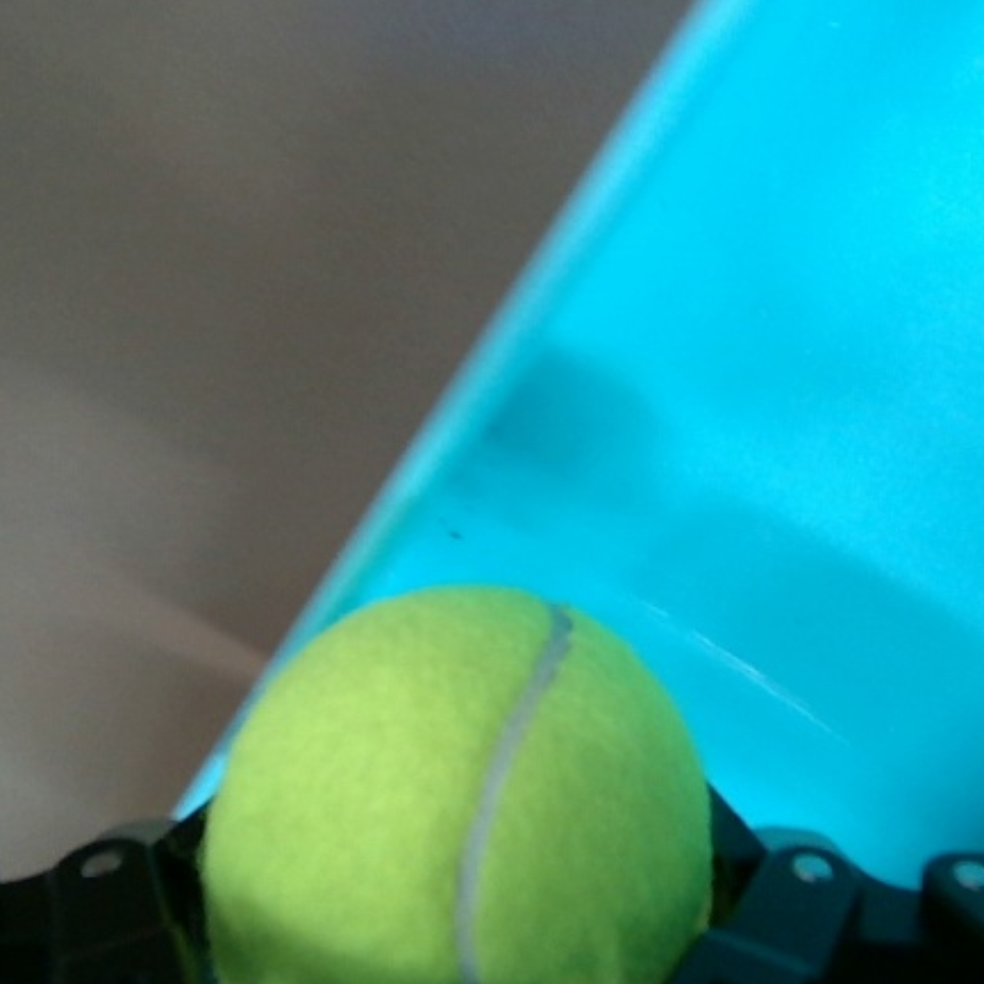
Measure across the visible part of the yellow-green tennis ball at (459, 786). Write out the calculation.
True size ≈ 6.2 cm
Edges: (221, 786), (705, 786)
Apparent size = 705 - 221 = 484 px
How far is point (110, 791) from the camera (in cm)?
33.5
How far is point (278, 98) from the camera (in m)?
0.202
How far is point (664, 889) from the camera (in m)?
0.100
